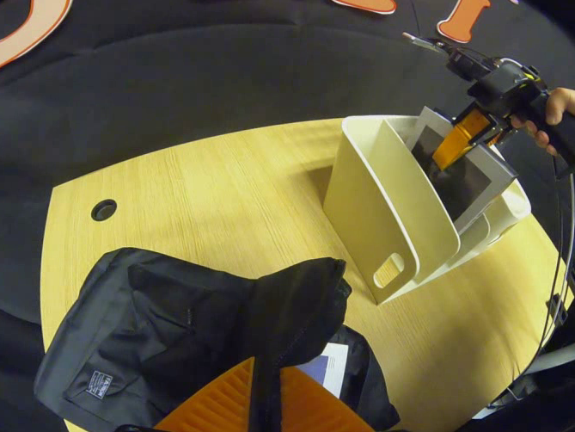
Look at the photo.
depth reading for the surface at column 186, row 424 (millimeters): 63
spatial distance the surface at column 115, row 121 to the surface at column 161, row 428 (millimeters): 547
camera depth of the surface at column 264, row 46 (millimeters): 403
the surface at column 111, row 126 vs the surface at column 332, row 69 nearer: surface at column 111, row 126
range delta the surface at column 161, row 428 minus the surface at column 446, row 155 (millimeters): -265
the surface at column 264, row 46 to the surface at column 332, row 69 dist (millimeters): 163
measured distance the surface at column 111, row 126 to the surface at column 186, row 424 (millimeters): 554
